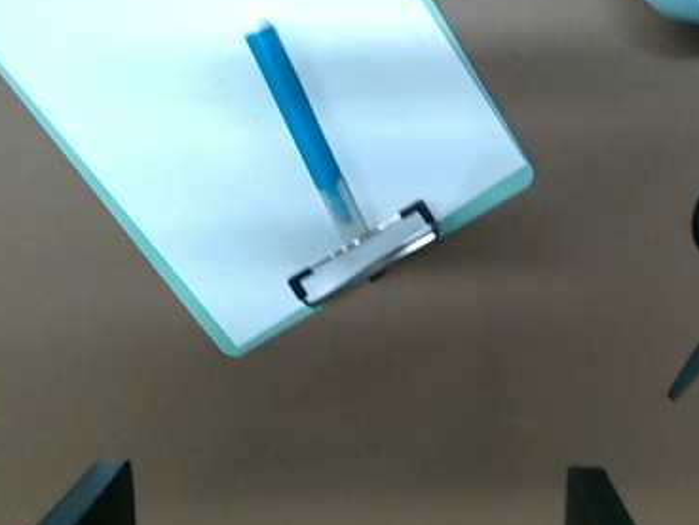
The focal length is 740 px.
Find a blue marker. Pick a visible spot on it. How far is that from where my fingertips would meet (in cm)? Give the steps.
Where the fingertips would meet: pixel (357, 486), depth ≈ 16.4 cm
Blue marker: pixel (272, 58), depth ≈ 38.9 cm
Ahead = object depth − fingertip depth = 38.9 − 16.4 = 22.5 cm
Right of the fingertips ≈ -6.0 cm
Down from the fingertips ≈ -14.5 cm
Total distance = √(ahead² + right² + down²) = √(22.5² + (-6.0)² + (-14.5)²) = 27.4 cm
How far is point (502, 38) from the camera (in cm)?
40.1
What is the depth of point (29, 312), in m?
0.45
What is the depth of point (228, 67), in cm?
40.3
